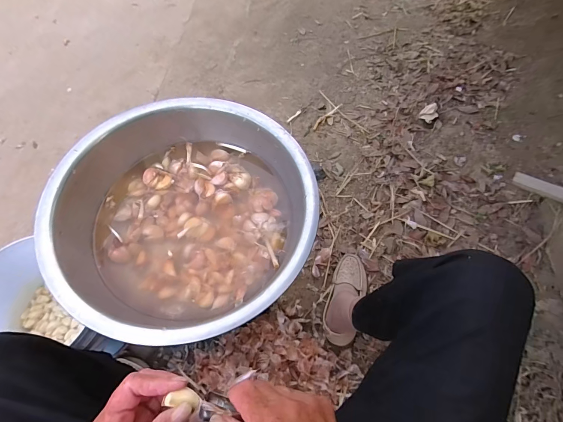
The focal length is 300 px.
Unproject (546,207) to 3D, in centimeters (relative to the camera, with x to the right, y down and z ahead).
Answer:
(67.4, -0.8, 77.6)

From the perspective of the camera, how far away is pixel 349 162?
3.368 ft

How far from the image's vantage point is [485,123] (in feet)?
3.142

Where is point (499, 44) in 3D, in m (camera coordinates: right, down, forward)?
(0.790, -0.605, 1.104)

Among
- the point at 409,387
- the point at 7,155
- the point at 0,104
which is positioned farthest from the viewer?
the point at 0,104

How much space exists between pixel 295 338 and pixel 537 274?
2.067 ft

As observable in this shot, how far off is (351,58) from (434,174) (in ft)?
2.142

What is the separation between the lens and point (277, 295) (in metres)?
0.390

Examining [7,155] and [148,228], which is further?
[7,155]

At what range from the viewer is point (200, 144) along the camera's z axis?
0.584 meters

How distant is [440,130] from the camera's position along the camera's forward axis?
99.8cm

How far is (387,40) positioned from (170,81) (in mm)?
918

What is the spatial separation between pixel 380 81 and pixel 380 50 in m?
0.192

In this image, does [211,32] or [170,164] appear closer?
[170,164]

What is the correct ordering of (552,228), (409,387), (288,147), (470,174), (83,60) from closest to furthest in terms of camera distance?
(409,387) < (288,147) < (552,228) < (470,174) < (83,60)

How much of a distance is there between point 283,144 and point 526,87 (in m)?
0.955

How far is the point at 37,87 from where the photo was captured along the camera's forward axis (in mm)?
1173

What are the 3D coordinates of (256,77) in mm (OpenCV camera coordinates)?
(-102, -541, 1234)

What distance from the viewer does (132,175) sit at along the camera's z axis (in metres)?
0.548

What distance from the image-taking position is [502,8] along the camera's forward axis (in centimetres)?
121.7

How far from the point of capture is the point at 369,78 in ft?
3.893

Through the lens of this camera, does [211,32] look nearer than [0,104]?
No

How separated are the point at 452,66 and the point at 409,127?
31.1 centimetres
